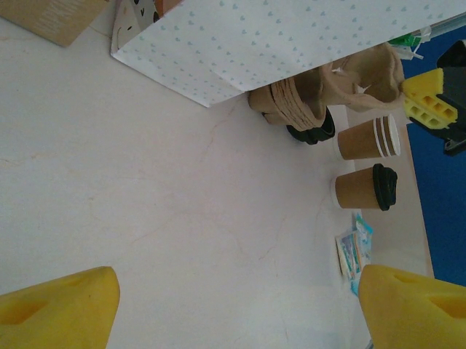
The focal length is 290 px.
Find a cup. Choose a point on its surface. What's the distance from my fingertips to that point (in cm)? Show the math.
Where the fingertips would meet: at (238, 280), depth ≈ 9.4 cm
Cup: at (369, 188), depth ≈ 51.1 cm
Ahead = object depth - fingertip depth = 51.1 - 9.4 = 41.7 cm
Right of the fingertips ≈ 24.2 cm
Down from the fingertips ≈ -0.9 cm
Total distance = √(ahead² + right² + down²) = √(41.7² + 24.2² + (-0.9)²) = 48.2 cm
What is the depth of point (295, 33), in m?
0.203
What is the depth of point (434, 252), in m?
0.674
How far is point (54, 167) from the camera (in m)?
0.179
